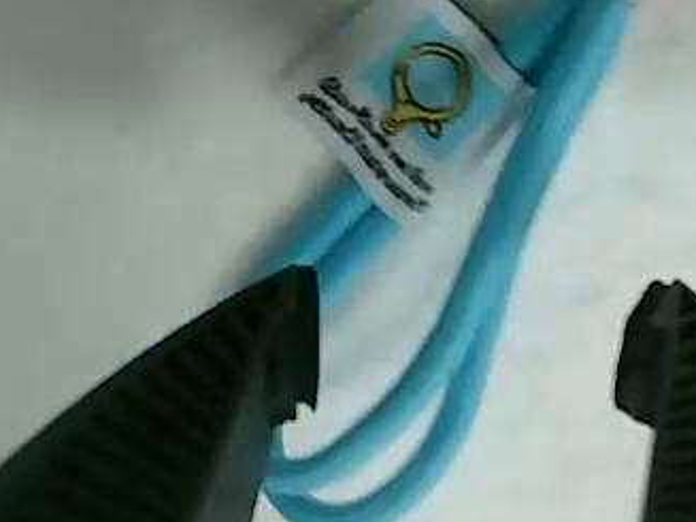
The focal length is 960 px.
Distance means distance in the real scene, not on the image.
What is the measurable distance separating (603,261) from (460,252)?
0.025m

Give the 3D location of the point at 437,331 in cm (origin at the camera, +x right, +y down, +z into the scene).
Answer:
(1.5, 1.1, 15.9)

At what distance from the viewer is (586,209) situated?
160 mm

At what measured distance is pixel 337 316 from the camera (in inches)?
6.56

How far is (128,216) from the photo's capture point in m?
0.158

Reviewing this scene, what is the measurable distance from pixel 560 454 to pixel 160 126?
0.094m

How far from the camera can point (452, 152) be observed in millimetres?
151

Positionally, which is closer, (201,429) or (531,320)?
(201,429)

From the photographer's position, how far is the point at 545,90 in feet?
0.471

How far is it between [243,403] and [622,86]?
82 millimetres

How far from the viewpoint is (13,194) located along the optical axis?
156mm

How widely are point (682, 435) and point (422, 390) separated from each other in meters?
0.063

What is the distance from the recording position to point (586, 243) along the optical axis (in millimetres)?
163

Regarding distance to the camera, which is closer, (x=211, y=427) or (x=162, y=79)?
(x=211, y=427)

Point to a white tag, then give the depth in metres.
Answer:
(405, 99), 0.147 metres

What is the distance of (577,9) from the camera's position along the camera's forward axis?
14.1cm

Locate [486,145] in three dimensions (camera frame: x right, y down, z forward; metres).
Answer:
(0.022, -0.018, 0.151)

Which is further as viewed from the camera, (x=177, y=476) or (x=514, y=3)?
(x=514, y=3)
